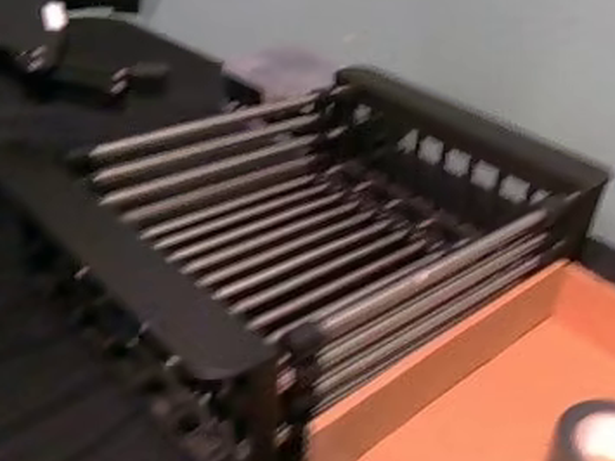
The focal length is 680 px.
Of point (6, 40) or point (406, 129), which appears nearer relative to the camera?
point (6, 40)

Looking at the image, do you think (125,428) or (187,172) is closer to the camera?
(125,428)

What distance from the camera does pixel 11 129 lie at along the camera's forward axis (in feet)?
1.98

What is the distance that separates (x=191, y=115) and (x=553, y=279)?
0.39 metres

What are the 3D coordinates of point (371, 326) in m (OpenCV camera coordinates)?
(0.028, 0.042, 0.291)

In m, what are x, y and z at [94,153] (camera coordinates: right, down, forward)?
(-0.117, -0.042, 0.393)

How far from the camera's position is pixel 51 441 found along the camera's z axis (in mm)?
312

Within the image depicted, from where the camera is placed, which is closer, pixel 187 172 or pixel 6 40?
pixel 6 40

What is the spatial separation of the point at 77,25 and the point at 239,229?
1.835 ft

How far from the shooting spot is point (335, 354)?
27.6 cm

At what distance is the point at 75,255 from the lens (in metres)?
0.29

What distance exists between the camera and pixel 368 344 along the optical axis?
29.5 cm

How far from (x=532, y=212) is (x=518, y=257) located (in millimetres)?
25

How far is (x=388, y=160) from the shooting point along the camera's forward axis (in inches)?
19.80

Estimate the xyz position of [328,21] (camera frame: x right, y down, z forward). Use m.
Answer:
(0.021, -0.194, 0.656)

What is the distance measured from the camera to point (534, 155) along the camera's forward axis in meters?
0.40

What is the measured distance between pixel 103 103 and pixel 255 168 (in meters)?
0.12

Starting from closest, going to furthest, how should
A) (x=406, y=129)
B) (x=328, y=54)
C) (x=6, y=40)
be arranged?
1. (x=6, y=40)
2. (x=406, y=129)
3. (x=328, y=54)

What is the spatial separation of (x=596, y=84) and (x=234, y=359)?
35.3 centimetres

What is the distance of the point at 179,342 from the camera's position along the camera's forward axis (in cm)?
24.1

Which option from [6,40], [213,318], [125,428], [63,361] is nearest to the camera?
[213,318]

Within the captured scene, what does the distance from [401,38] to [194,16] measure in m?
0.32

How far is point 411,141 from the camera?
485 mm
